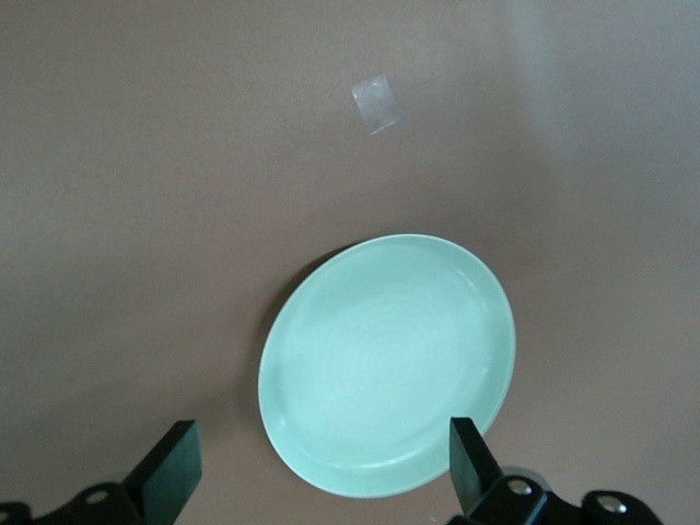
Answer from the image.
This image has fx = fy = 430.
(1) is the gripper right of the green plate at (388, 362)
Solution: No
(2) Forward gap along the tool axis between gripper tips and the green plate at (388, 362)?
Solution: About 129 mm
